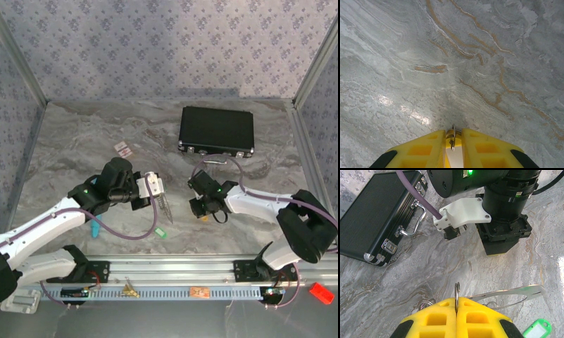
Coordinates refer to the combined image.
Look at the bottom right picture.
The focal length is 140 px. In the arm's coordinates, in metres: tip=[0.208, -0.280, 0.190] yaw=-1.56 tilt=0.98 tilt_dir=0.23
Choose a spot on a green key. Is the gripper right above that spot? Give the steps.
Green key: pixel (538, 329)
Where the gripper would land: (486, 319)
Offset right in the picture: about 0.076 m
Offset up in the picture: about -0.015 m
Picture right, in the arm's axes = (cos(yaw), sin(yaw)) = (cos(-1.56), sin(-1.56)) = (0.011, -1.000)
Picture up, in the arm's axes = (-sin(yaw), cos(yaw)) = (1.000, 0.011)
Move = offset right * picture right + offset up * picture up = 0.076 * (0.011, -1.000) + (-0.015) * (1.000, 0.011) = (-0.014, -0.076) m
New position = tip + move = (0.208, -0.280) + (-0.014, -0.076) = (0.194, -0.356) m
Distance to move = sqrt((-0.014)^2 + (-0.076)^2) = 0.077 m
Lined up (within 0.02 m)? 0.077 >= 0.02, so no
